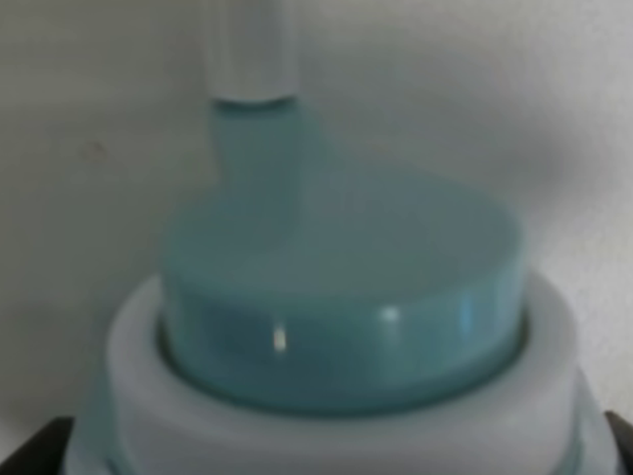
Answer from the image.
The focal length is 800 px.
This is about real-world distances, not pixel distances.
The direct distance between pixel (x=568, y=118) and pixel (x=36, y=218) works out to 8 centimeters.
The distance from the camera to pixel (x=121, y=76) comes out to 11 centimeters.
Pixel (x=542, y=115) has a depth from the camera of 12 centimeters.
Relative to the camera, pixel (x=96, y=367) sits at a depth of 13 centimeters.
The vector from pixel (x=96, y=367) to pixel (x=470, y=221) has a length of 6 centimeters.
The depth of pixel (x=568, y=118) is 12 centimeters.
